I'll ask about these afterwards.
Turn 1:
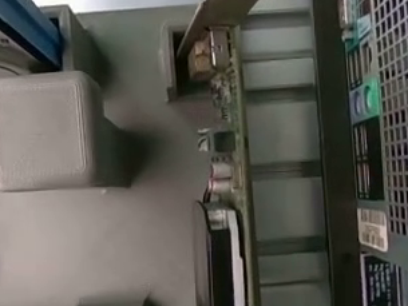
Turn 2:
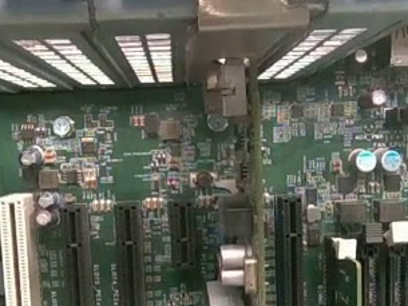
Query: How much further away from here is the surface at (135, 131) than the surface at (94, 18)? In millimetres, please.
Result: 107 mm
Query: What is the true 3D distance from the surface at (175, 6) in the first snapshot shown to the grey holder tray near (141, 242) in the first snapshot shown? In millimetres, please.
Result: 123 mm
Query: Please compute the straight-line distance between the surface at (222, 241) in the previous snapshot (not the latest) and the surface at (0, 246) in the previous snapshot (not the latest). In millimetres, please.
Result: 134 mm
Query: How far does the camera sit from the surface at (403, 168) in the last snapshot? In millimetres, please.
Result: 207 mm
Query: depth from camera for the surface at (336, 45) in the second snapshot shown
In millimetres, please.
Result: 128 mm
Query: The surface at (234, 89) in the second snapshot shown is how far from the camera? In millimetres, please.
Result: 145 mm
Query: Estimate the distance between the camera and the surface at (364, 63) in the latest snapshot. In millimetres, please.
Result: 204 mm
